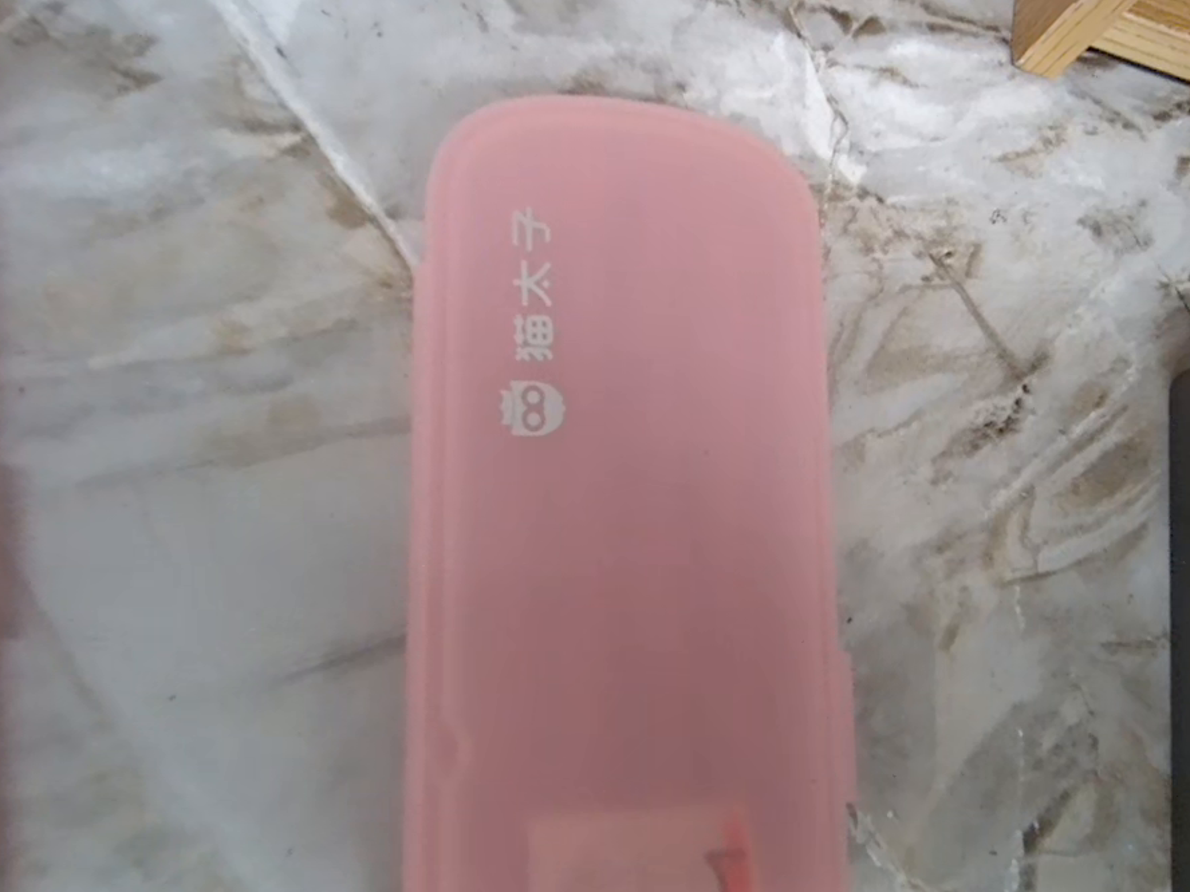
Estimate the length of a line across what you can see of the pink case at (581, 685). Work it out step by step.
True size: about 7.5 cm
Opposite edges: (410, 685), (847, 685)
Size in the image = 847 - 410 = 437 px
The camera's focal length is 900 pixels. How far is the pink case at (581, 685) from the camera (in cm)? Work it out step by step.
Distance = focal length * true size / size in the image = 900 * 7.5 / 437 = 15.4 cm
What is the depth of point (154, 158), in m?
0.158
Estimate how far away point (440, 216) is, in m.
0.154
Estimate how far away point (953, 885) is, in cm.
18.3
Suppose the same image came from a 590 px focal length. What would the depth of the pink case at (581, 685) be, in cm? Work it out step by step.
Distance = focal length * true size / size in the image = 590 * 7.5 / 437 = 10.1 cm
